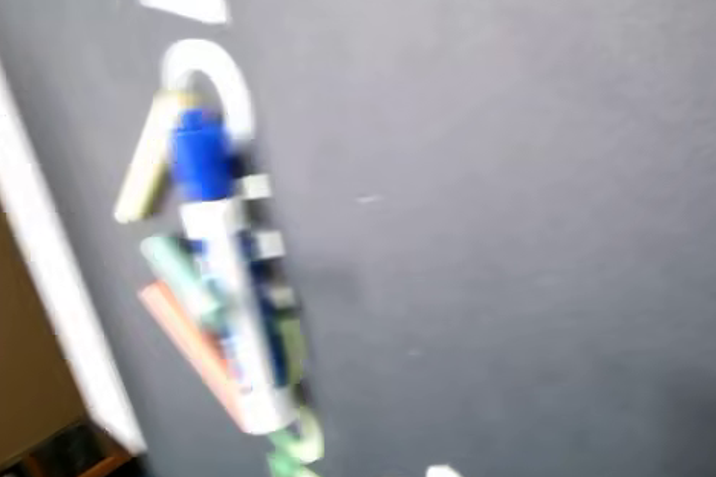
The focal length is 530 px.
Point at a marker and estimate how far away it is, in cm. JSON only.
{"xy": [211, 214], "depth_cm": 17.0}
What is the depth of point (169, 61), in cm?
17.8
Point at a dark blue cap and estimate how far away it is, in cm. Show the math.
Position in the image: (202, 146)
Edges: (199, 108), (203, 200)
Span in the image = √((203 − 199)² + (200 − 108)²) = 92 px
True span ≈ 2.8 cm
Depth = focal length × true span / span in the image = 530 × 2.8 / 92 = 16.1 cm
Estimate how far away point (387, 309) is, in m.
0.15
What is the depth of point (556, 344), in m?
0.12
